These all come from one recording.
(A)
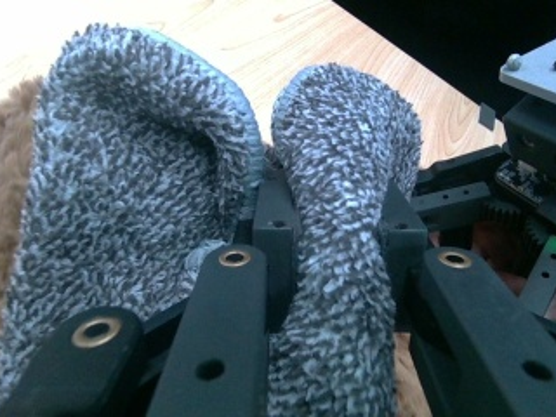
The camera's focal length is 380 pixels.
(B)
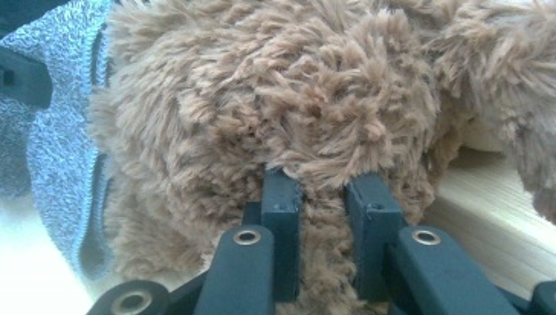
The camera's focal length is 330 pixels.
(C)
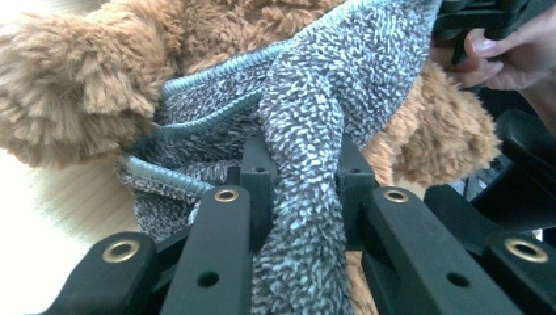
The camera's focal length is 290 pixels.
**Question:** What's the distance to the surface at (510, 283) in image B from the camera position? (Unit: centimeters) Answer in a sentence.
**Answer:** The surface at (510, 283) in image B sits 14.1 cm from the camera.

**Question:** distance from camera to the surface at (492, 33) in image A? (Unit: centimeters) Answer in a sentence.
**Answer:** The distance from the camera to the surface at (492, 33) in image A is 45.5 cm.

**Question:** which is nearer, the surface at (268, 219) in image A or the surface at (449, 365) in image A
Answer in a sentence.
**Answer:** Between the surface at (449, 365) in image A and the surface at (268, 219) in image A, the nearer to the camera turns out to be the surface at (449, 365) in image A.

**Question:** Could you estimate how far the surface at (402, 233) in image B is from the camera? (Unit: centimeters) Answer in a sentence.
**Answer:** The depth of the surface at (402, 233) in image B is 7.3 cm.

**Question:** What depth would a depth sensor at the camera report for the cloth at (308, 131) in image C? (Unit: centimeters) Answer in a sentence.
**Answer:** Seen from the camera, the cloth at (308, 131) in image C lies at a depth of 8.5 cm.

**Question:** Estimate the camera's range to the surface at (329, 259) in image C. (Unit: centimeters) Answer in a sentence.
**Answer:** The surface at (329, 259) in image C appears at a camera distance of 7.3 cm.

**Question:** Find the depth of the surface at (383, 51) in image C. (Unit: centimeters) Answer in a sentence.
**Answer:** From where the picture was taken, the surface at (383, 51) in image C is about 11.6 cm away.

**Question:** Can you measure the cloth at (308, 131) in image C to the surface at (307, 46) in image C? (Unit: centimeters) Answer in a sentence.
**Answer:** Taking depth into account, the cloth at (308, 131) in image C and the surface at (307, 46) in image C are 3.1 cm apart.

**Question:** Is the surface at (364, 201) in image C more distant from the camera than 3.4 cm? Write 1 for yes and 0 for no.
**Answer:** 1

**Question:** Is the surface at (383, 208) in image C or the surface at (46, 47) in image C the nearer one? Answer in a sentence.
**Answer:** Measured from the camera, the closer of the surface at (383, 208) in image C and the surface at (46, 47) in image C is the surface at (383, 208) in image C.

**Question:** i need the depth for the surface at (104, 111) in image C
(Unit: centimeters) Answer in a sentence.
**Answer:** The surface at (104, 111) in image C sits 10.7 cm from the camera.

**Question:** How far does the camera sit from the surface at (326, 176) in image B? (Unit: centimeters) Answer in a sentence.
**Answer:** The depth of the surface at (326, 176) in image B is 8.8 cm.

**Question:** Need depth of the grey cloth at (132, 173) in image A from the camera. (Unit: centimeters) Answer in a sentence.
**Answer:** From the lens, the grey cloth at (132, 173) in image A is about 11.4 cm away.

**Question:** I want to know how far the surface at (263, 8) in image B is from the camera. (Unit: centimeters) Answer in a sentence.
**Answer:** From the lens, the surface at (263, 8) in image B is about 9.2 cm away.

